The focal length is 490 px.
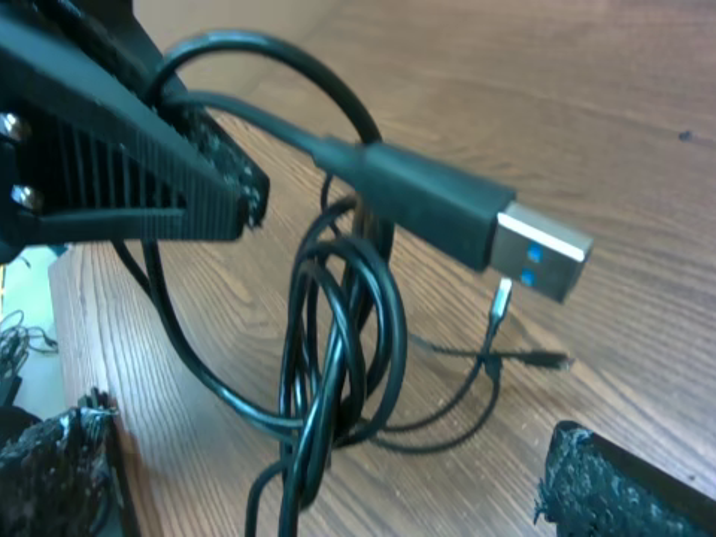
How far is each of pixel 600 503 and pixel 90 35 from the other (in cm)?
15.6

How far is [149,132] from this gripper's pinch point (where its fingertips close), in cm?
8.3

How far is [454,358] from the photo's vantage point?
389 millimetres

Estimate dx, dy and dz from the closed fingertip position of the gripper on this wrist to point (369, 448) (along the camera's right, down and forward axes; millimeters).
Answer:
(15, 104, 279)

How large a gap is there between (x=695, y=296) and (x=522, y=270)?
0.336 meters

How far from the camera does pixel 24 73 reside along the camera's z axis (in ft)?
0.353

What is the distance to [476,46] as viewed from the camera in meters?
0.636

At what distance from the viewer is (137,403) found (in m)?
0.518

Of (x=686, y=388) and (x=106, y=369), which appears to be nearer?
(x=686, y=388)

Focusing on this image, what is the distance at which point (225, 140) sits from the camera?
12.7cm

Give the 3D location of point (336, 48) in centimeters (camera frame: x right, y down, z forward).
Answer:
(-3.8, -37.6, 82.1)

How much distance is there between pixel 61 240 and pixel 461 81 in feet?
1.842

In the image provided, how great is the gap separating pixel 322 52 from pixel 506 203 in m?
0.849

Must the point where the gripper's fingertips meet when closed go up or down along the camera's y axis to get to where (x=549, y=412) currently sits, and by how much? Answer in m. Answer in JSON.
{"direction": "down", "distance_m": 0.063}

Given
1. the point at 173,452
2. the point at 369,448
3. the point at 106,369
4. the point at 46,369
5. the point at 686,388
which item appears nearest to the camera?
the point at 686,388

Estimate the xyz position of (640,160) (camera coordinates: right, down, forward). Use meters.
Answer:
(0.239, -0.092, 0.423)

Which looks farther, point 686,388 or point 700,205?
point 700,205

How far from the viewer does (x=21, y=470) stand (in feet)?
0.220

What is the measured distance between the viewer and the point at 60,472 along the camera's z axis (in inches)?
3.02

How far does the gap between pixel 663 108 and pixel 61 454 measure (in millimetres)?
519

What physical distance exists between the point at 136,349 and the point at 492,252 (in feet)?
1.928

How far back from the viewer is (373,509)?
0.346m

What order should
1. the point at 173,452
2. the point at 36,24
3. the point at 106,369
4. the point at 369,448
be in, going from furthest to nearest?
1. the point at 106,369
2. the point at 173,452
3. the point at 369,448
4. the point at 36,24

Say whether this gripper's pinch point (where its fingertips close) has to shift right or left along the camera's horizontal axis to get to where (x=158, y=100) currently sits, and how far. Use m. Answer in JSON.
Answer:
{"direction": "left", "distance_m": 0.046}

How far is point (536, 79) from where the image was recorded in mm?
545

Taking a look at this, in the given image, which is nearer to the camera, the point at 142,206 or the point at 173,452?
the point at 142,206

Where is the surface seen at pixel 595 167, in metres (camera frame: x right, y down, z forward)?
(0.210, -0.089, 0.439)
